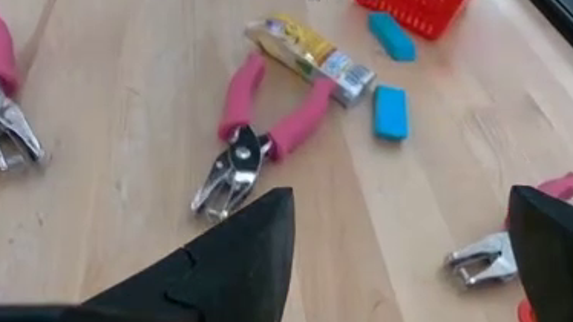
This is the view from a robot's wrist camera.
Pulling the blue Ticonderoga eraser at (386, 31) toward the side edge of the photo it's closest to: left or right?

right

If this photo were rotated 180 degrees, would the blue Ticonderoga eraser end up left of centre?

yes

